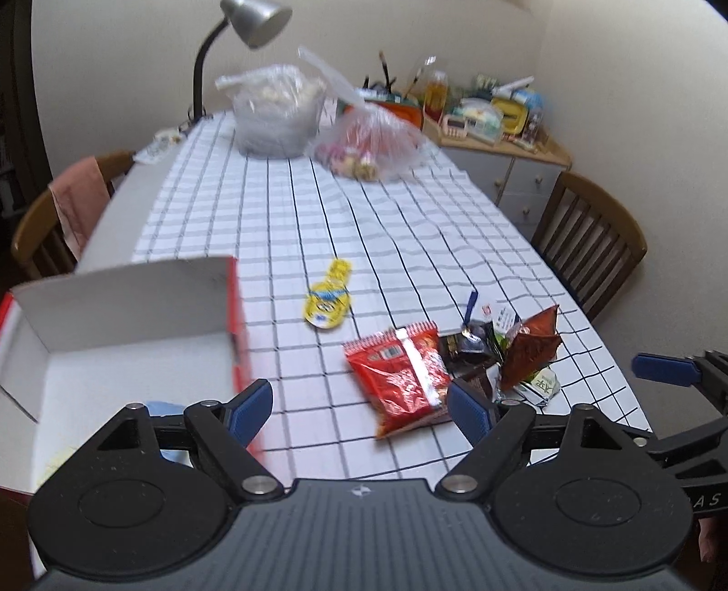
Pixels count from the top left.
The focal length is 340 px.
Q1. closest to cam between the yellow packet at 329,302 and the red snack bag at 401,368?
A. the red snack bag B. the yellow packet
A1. A. the red snack bag

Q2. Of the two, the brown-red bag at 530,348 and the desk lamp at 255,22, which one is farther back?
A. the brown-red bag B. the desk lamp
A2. B. the desk lamp

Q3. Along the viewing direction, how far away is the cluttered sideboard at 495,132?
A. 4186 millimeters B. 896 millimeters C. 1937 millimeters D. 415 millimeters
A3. B. 896 millimeters

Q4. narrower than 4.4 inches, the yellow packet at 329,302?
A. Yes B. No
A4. A. Yes

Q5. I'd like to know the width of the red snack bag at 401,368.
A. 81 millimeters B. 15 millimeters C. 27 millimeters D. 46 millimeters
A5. A. 81 millimeters

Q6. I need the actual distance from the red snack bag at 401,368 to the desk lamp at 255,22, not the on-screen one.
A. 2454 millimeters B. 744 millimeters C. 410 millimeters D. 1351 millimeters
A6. B. 744 millimeters

